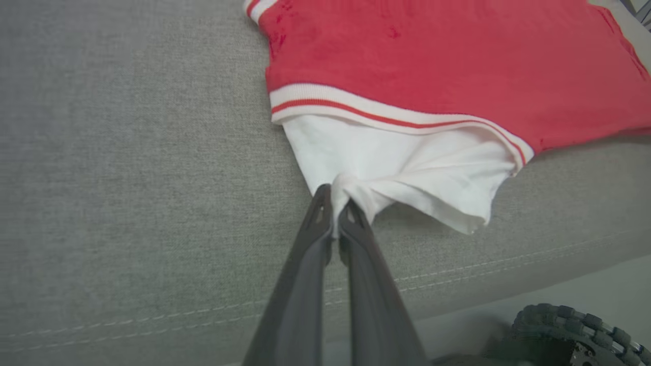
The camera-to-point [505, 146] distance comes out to 14 centimeters.
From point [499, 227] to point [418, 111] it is 9 centimeters.
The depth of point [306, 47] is 15 centimeters.
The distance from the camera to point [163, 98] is 13 centimeters.
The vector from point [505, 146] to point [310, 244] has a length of 13 centimeters.
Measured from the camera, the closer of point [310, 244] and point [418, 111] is point [310, 244].
